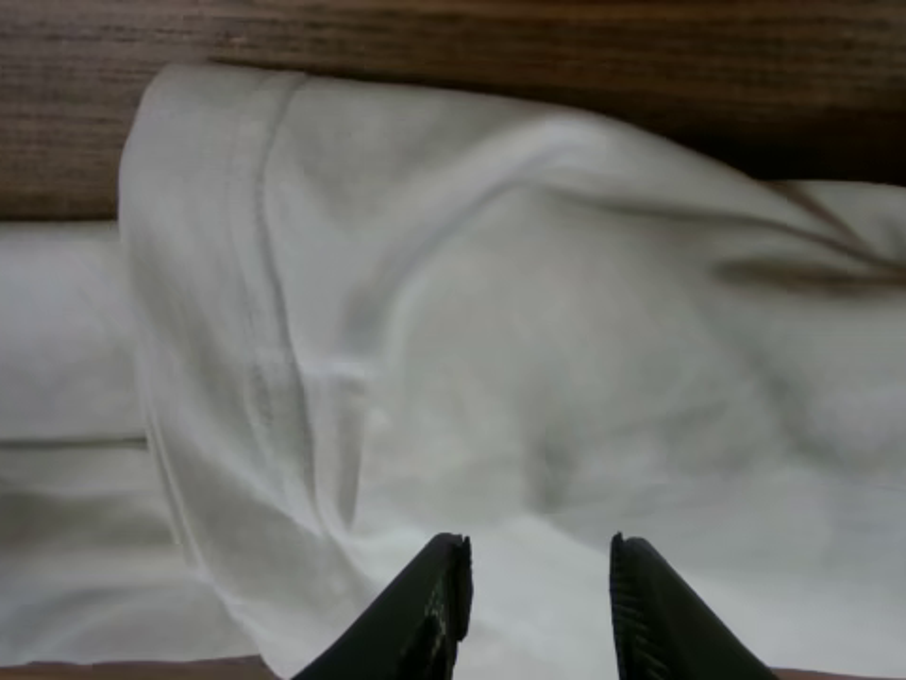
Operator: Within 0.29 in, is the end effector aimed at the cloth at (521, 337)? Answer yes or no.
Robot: no
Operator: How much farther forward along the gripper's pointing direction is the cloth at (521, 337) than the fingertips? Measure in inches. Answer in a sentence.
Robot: The axial distance from the jaws to the cloth at (521, 337) is 1.8 in.
